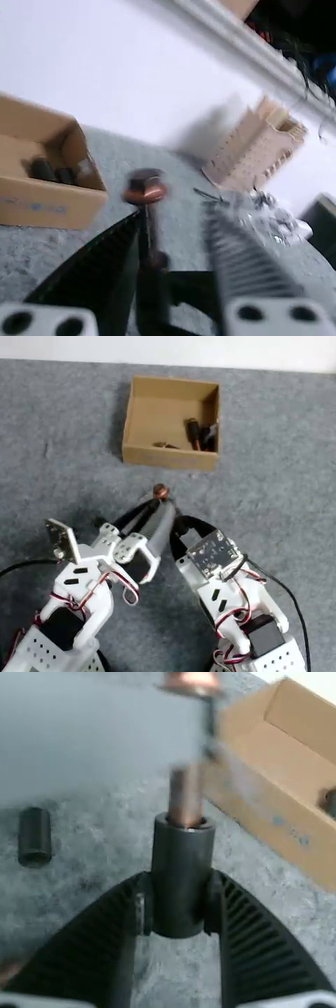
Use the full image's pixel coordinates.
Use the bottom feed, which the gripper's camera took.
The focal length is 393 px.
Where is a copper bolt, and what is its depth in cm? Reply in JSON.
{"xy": [186, 795], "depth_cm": 10.5}
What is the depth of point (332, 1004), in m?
0.073
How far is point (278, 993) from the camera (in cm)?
7.7
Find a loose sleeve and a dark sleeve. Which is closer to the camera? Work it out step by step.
Loose sleeve: pixel (34, 837), depth ≈ 22.8 cm
Dark sleeve: pixel (181, 863), depth ≈ 10.7 cm
Comparison: 10.7 < 22.8
Closer: dark sleeve
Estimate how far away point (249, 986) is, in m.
0.079
